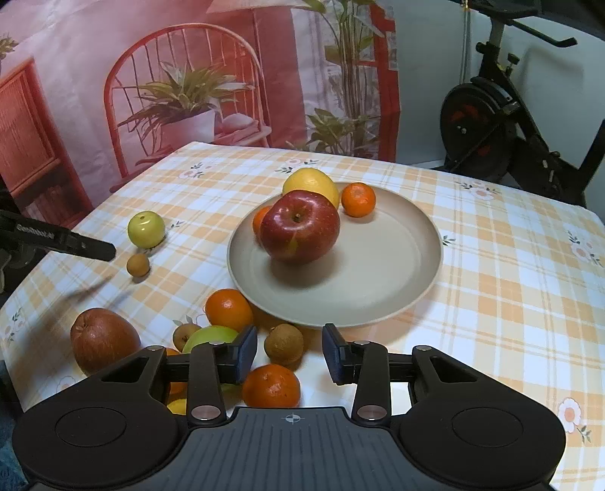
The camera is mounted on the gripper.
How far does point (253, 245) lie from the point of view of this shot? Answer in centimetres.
28.5 cm
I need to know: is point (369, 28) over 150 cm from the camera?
no
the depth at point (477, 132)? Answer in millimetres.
932 mm
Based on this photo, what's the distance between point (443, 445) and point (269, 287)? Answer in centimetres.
21.3 cm
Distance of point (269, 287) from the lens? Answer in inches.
9.7 in
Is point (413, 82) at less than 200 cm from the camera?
yes
